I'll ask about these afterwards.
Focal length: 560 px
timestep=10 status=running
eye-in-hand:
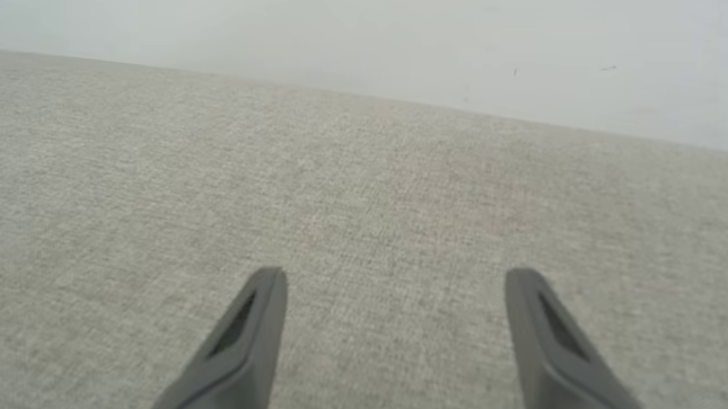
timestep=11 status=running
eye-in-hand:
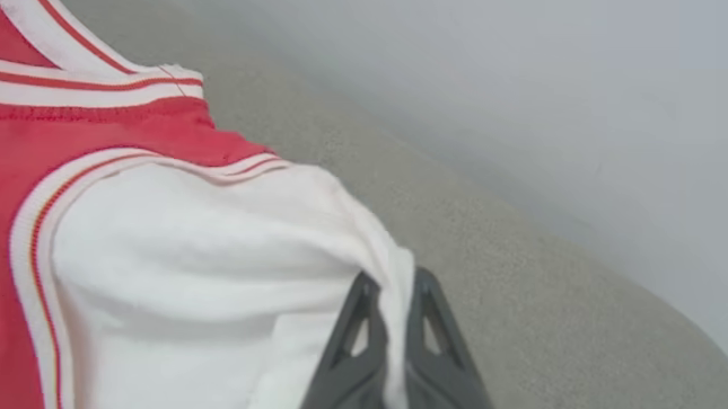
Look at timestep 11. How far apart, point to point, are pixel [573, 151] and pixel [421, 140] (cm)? 18.1
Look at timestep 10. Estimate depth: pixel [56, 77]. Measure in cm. 29.0
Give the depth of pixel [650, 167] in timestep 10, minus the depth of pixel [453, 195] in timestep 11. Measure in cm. -23.7
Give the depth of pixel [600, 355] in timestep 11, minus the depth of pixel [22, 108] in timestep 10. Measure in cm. 15.1
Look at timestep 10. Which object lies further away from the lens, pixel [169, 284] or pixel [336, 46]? pixel [336, 46]
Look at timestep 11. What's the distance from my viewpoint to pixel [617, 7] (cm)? 48.4
